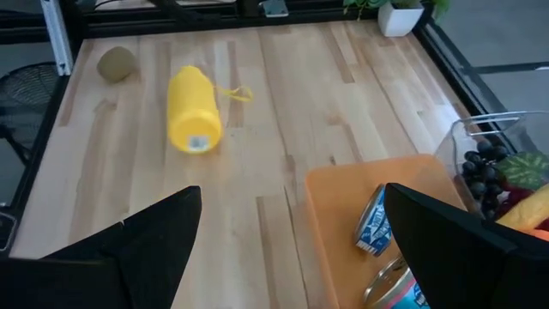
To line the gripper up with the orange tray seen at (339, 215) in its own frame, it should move 8.1 cm right and 16.4 cm down.
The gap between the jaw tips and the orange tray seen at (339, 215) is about 30.0 cm.
